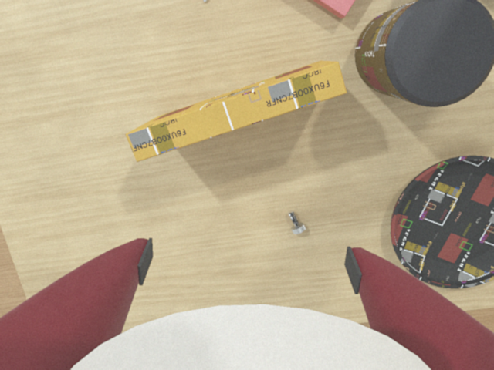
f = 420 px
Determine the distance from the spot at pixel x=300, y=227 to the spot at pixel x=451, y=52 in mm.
211 mm

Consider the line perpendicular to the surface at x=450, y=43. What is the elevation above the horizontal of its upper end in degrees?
90 degrees

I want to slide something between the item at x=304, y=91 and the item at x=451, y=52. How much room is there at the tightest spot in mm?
29 mm

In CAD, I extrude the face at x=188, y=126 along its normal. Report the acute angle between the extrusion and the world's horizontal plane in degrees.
90 degrees

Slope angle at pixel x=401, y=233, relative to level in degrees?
23 degrees

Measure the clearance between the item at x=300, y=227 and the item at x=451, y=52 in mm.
138 mm

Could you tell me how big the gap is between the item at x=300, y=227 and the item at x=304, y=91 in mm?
108 mm

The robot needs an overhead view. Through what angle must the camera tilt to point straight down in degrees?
17 degrees

